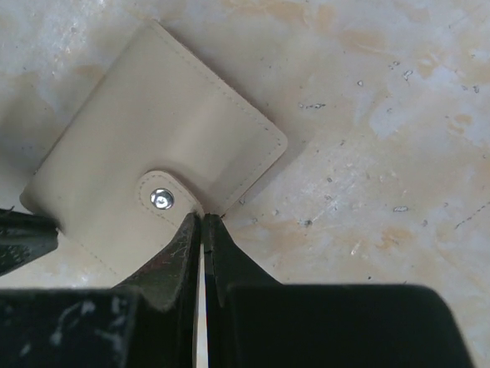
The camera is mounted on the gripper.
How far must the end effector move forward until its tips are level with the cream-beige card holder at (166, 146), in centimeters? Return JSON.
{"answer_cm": 2.4}

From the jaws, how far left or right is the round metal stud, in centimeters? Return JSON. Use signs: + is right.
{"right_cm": -1.9}

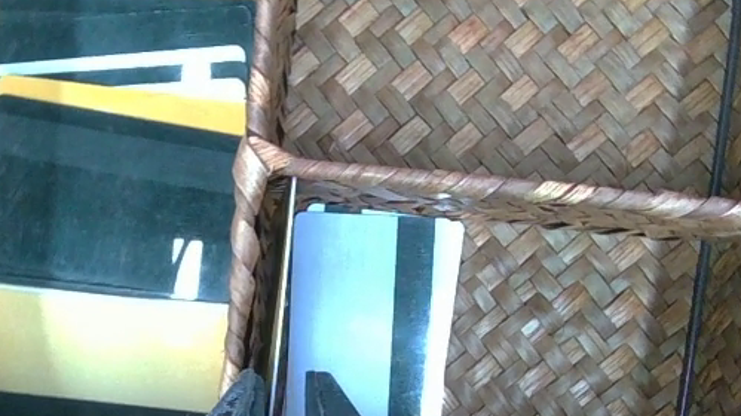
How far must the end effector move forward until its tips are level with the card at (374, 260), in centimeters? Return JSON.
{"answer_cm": 6.8}

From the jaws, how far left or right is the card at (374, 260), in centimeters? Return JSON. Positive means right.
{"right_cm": 2.8}

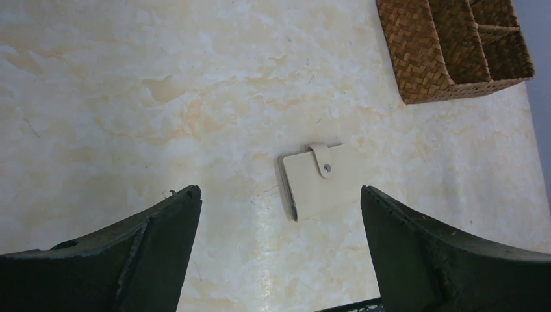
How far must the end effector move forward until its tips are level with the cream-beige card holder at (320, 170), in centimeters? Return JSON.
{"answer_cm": 11.9}

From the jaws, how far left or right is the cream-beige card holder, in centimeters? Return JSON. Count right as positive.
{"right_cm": 4.7}

